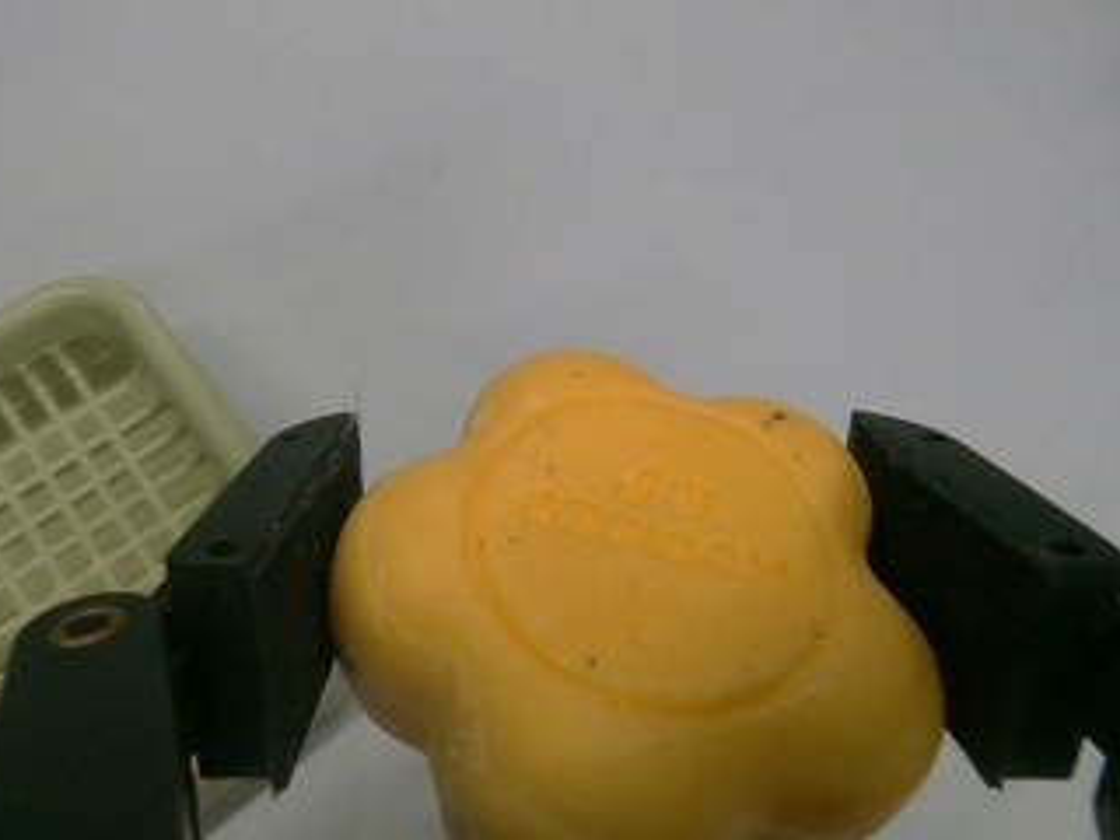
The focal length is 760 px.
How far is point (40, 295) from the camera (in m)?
0.18
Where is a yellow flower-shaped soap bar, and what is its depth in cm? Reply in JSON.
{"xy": [628, 638], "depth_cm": 6.8}
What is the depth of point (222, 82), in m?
0.26
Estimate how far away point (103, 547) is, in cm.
17.5
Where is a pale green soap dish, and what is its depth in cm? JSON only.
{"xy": [5, 474], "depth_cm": 18.2}
